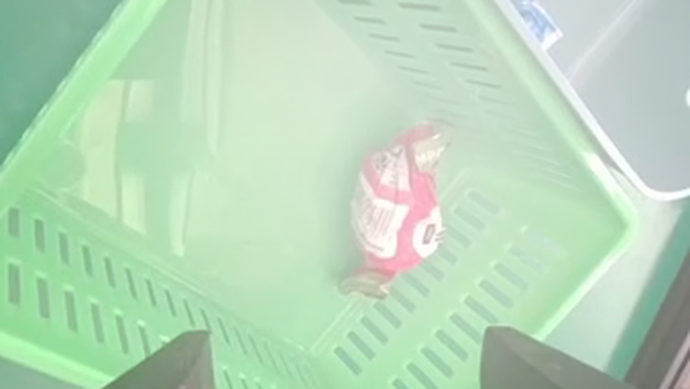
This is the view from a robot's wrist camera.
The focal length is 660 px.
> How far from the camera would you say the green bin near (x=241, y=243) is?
~0.197 meters
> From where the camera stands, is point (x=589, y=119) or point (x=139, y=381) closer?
Point (x=139, y=381)
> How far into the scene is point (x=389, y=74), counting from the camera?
~0.199 meters
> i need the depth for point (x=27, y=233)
~0.149 meters
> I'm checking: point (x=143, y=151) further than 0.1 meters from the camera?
Yes
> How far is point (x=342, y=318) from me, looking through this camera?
~0.228 meters
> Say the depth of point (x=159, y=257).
~0.185 meters
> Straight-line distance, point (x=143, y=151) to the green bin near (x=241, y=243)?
~0.042 meters
